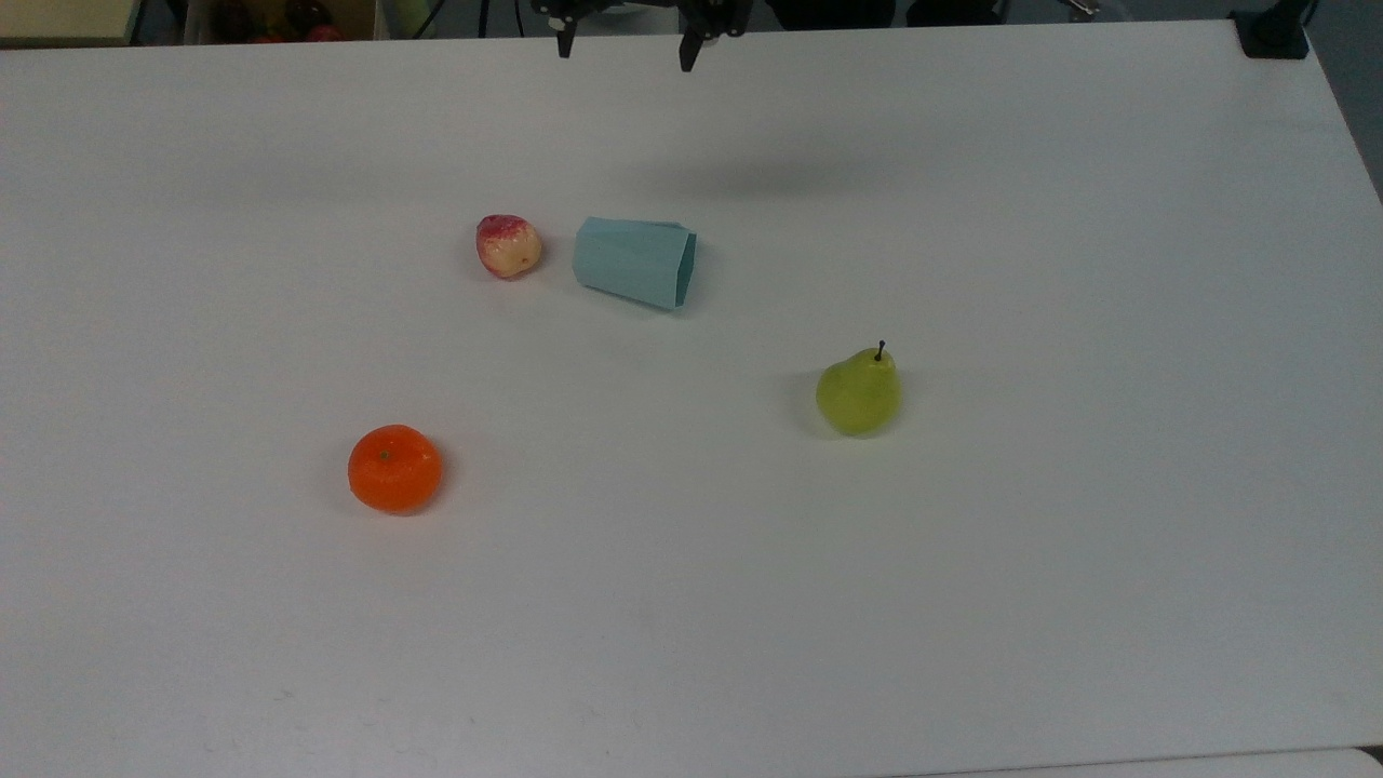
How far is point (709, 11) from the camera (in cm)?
69.1
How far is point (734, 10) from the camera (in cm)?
67.1
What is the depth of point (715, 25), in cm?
69.0
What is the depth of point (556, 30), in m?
0.681
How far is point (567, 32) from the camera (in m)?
0.678
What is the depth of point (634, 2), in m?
0.656
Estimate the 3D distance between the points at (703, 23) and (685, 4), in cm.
2.8
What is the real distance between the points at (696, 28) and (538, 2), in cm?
11.3
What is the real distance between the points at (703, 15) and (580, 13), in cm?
8.5
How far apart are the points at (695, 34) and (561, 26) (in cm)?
9.6
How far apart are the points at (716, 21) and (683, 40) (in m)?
0.042
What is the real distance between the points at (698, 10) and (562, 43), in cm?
10.3
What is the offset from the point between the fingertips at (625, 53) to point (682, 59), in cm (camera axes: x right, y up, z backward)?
4.3, -0.3, -0.6
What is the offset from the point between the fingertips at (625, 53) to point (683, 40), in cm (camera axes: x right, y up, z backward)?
4.4, 1.1, -0.3
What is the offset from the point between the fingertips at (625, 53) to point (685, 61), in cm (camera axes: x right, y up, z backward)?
4.5, -0.6, 0.2
